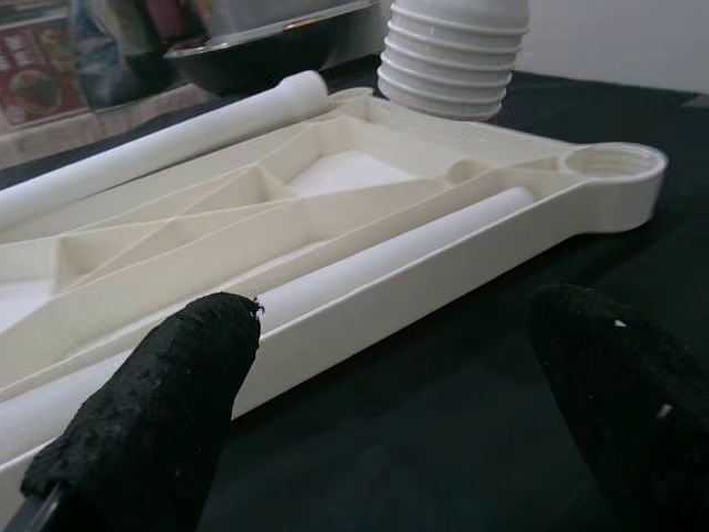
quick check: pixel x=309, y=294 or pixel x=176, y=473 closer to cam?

Pixel x=176, y=473.

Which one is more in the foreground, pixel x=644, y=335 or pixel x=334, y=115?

Pixel x=644, y=335.

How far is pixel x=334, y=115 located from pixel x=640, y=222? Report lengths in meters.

About 0.276m.

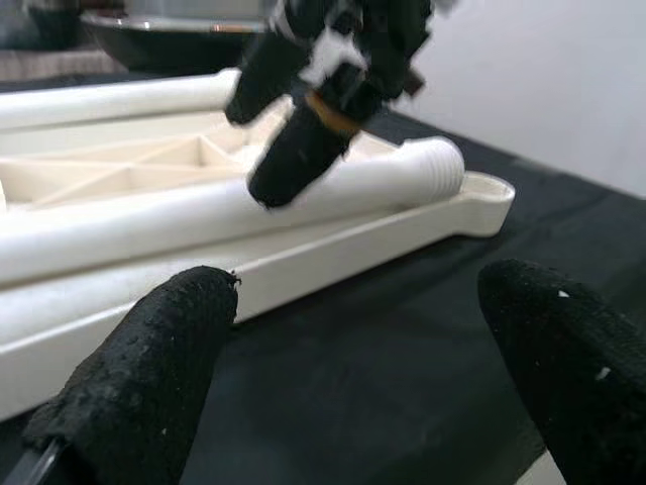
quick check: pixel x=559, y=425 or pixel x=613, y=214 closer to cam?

Pixel x=559, y=425.

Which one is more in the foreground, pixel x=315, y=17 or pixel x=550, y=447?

Pixel x=550, y=447.

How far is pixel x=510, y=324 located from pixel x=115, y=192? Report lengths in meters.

About 0.264m.

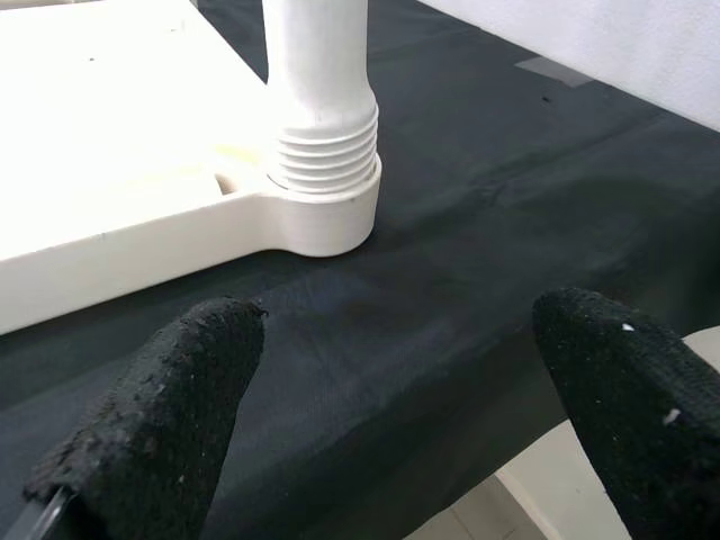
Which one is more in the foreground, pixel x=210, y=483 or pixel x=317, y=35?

Pixel x=210, y=483.

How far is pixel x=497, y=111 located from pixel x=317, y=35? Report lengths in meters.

About 0.270m.

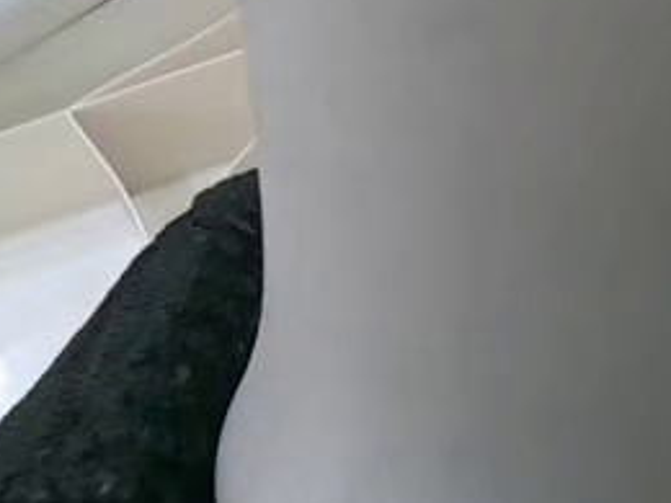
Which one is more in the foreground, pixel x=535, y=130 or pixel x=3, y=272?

Pixel x=535, y=130.

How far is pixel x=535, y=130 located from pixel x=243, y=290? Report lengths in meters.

About 0.026m.

